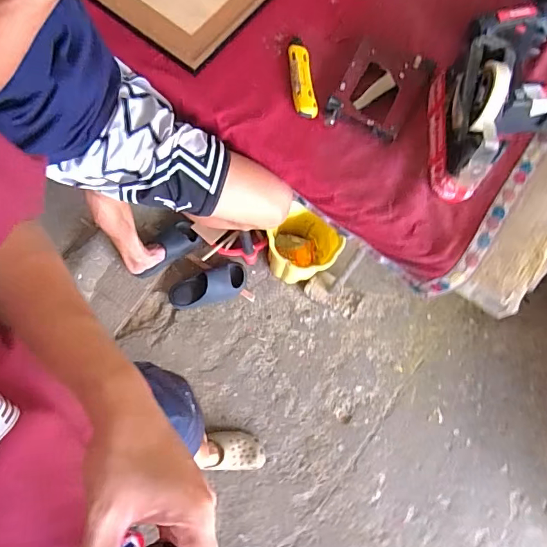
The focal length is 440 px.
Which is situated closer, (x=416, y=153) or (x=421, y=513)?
(x=416, y=153)

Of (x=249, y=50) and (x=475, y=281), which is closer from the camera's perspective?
(x=475, y=281)

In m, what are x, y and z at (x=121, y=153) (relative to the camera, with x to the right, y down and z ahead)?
(-0.227, -0.178, 0.650)

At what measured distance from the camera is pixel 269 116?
0.71 metres

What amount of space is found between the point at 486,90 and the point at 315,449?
1023mm

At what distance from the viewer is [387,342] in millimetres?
1396

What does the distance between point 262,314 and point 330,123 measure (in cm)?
78.5

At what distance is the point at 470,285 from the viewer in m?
0.67

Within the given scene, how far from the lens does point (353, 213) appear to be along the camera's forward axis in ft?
2.27

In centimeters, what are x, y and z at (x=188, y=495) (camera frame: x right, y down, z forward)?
(-5.0, 13.1, 24.7)

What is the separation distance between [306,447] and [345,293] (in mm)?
481

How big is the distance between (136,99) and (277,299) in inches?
33.19

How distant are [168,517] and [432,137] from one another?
671mm

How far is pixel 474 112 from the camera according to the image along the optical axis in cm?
66.0

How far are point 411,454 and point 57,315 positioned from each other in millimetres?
1253

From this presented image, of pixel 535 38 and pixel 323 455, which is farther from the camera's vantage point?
pixel 323 455

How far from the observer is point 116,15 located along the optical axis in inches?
29.41

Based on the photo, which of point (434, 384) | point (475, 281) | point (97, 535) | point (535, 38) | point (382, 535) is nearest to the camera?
point (97, 535)

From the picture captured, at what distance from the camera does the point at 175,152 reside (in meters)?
0.66

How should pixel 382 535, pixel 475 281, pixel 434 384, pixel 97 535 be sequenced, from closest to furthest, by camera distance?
pixel 97 535 < pixel 475 281 < pixel 382 535 < pixel 434 384

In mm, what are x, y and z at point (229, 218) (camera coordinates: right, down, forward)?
(-74, -91, 736)

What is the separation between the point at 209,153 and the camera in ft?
2.24

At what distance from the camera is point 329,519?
122.6 centimetres
